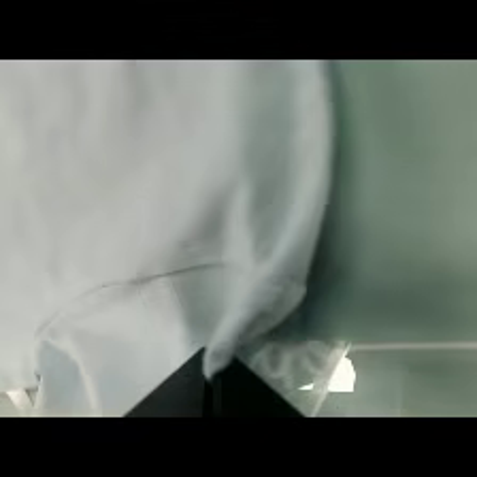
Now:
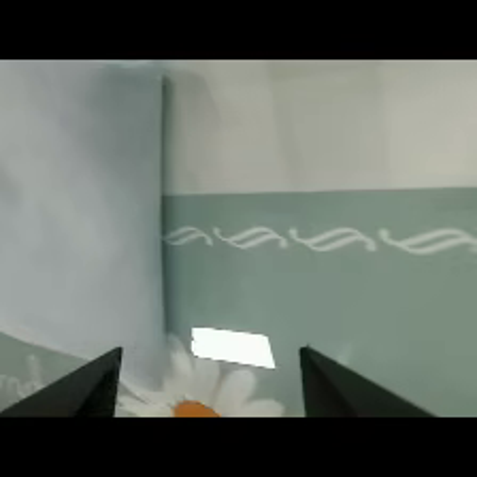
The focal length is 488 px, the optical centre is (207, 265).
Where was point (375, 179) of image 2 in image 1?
out of view
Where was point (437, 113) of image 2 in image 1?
out of view
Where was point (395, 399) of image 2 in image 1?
on the gripper
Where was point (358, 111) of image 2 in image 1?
out of view
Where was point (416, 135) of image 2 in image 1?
out of view
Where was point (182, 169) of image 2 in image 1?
out of view
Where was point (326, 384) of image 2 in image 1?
on the gripper
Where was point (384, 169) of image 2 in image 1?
out of view
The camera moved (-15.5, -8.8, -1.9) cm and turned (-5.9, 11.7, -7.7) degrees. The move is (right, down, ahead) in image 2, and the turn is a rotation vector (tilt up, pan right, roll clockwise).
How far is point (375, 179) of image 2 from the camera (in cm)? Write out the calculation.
Same point in image 1: out of view, so can't triangulate
Depth by eye ≈ 18.1 cm
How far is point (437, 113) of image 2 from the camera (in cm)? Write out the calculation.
Same point in image 1: out of view, so can't triangulate
Depth by eye ≈ 16.3 cm
